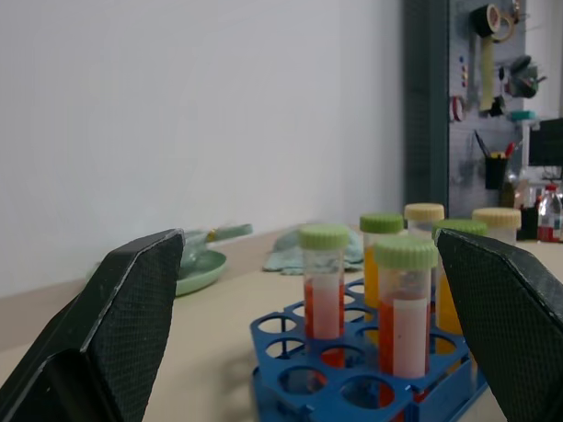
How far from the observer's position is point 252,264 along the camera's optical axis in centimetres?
61.1

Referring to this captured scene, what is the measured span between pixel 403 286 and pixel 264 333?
0.111 meters

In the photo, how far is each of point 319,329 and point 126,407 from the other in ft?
0.638

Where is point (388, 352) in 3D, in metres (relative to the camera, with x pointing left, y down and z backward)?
(-0.060, 0.080, -0.203)

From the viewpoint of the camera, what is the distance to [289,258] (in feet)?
1.957

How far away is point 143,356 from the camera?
7.2 cm

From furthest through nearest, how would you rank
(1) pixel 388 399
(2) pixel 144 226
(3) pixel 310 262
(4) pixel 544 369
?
(2) pixel 144 226 > (3) pixel 310 262 > (1) pixel 388 399 > (4) pixel 544 369

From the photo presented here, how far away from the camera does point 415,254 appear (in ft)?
0.620

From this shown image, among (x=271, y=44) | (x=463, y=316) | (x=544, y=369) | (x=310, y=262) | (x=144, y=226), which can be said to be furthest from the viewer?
(x=271, y=44)

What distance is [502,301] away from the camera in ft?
0.238

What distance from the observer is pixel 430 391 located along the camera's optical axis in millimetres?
210

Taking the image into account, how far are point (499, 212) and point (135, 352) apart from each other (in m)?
0.297

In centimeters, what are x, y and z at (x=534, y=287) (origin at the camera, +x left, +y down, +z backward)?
(-4.6, 1.4, -6.5)

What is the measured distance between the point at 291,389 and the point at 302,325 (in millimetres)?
57

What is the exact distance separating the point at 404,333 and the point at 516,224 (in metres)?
0.156

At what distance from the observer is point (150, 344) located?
75mm

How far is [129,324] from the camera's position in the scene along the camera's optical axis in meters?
0.067

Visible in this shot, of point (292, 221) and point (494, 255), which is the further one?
point (292, 221)

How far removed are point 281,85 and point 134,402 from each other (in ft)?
2.805

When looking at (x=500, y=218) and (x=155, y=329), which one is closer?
(x=155, y=329)

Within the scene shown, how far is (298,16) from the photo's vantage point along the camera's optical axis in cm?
87.7

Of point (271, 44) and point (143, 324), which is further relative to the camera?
point (271, 44)

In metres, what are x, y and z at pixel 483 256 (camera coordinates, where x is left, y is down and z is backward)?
(-0.045, 0.010, -0.080)
